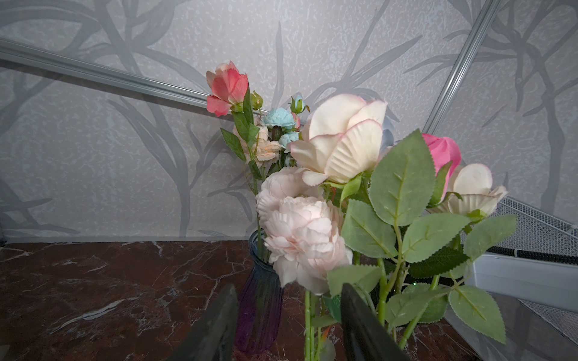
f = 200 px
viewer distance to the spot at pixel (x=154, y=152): 519 millimeters.
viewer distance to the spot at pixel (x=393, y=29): 591 millimeters.
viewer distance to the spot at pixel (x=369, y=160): 147 millimeters.
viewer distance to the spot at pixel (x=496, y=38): 638 millimeters.
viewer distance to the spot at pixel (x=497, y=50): 633 millimeters.
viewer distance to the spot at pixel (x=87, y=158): 475 millimeters.
